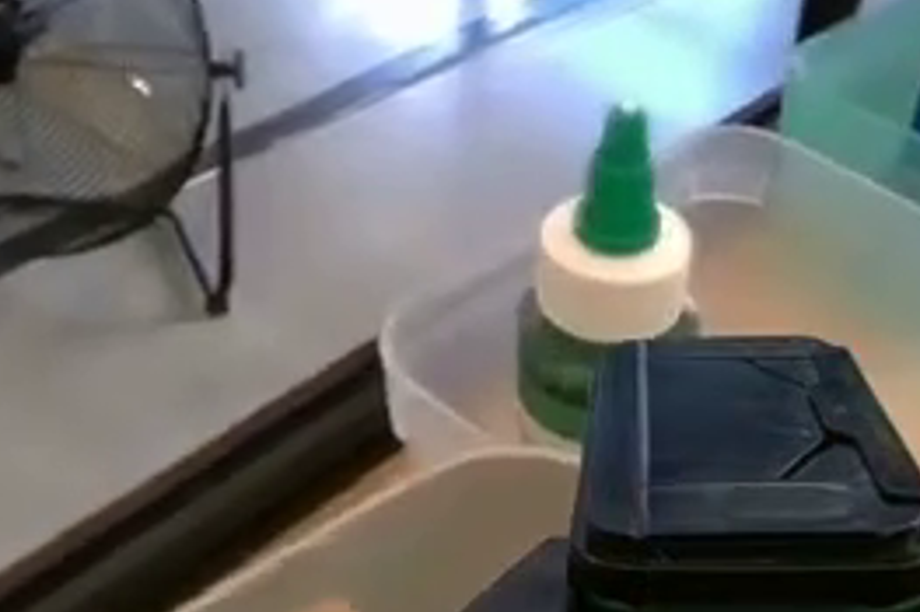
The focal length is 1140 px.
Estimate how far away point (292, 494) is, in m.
0.261
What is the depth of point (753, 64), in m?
2.257
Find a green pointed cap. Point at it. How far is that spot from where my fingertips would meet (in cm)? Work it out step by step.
Where the fingertips would meet: at (738, 591), depth ≈ 11.0 cm
Green pointed cap: at (617, 211), depth ≈ 19.4 cm
Ahead = object depth - fingertip depth = 19.4 - 11.0 = 8.4 cm
Right of the fingertips ≈ -1.3 cm
Down from the fingertips ≈ -5.0 cm
Total distance = √(ahead² + right² + down²) = √(8.4² + (-1.3)² + (-5.0)²) = 9.9 cm
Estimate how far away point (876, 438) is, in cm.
10.1
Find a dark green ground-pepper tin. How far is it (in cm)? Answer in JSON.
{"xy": [757, 533], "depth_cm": 8.7}
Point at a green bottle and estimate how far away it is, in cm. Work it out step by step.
Pixel: (610, 292)
Opposite edges: (536, 276), (687, 276)
Apparent span = 687 - 536 = 151 px
Actual span ≈ 2.6 cm
Depth = focal length · actual span / apparent span = 1140 · 2.6 / 151 = 19.6 cm
